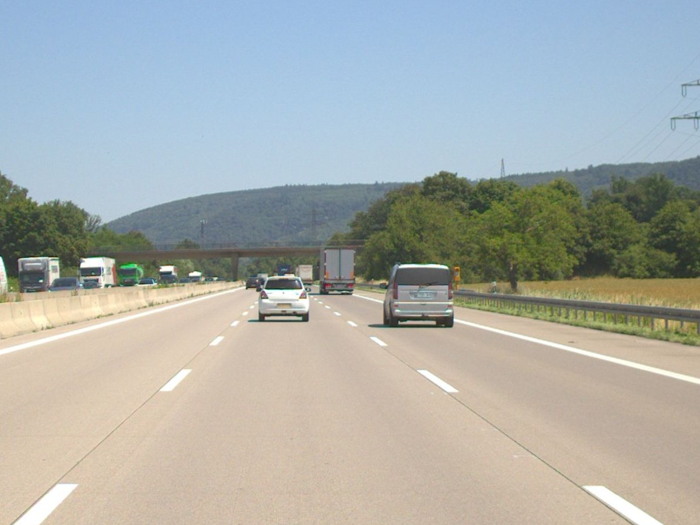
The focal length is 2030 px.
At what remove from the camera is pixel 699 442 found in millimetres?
18591

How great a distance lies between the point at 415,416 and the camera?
2175 centimetres

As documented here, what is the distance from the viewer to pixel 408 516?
41.9 feet

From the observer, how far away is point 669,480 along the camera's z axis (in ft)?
49.7

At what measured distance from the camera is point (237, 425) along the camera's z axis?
2016 cm

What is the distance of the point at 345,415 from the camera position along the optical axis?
861 inches

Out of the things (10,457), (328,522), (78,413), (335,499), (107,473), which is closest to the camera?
(328,522)

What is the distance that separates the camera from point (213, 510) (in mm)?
13016

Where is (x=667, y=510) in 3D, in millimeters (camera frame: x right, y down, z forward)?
(2059, 1599, 13201)

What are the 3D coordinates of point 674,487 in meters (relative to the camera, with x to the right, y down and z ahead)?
(2.33, 1.61, 14.67)

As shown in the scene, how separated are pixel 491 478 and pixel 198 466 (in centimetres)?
240

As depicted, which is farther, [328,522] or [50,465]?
[50,465]

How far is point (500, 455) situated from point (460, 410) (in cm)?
546

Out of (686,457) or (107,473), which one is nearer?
(107,473)

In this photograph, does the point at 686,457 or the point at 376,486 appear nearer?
the point at 376,486

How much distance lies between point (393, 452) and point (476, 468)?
1.39 meters

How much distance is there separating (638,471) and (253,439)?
4.09 m

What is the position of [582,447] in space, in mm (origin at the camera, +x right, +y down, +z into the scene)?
(2047, 1622, 17930)

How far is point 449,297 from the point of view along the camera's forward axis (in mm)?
58831

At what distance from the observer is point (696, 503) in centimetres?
1362

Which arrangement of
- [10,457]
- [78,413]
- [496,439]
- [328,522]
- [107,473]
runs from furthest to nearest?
1. [78,413]
2. [496,439]
3. [10,457]
4. [107,473]
5. [328,522]

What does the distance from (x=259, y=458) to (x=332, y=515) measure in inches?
156

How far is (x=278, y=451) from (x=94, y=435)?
91.7 inches
